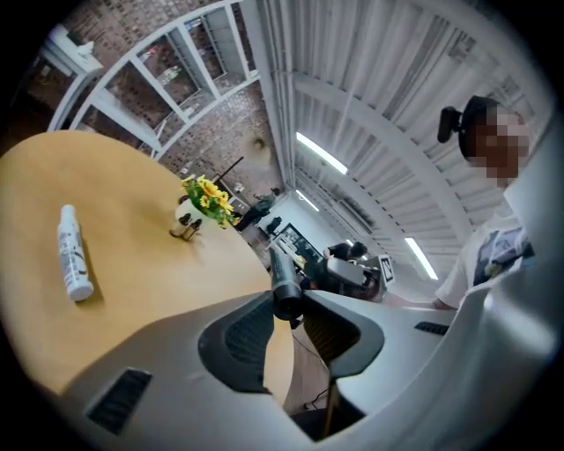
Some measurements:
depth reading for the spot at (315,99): 6.5 ft
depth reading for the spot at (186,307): 0.7 ft
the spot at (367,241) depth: 14.7 ft
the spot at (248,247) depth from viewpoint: 2.7 ft
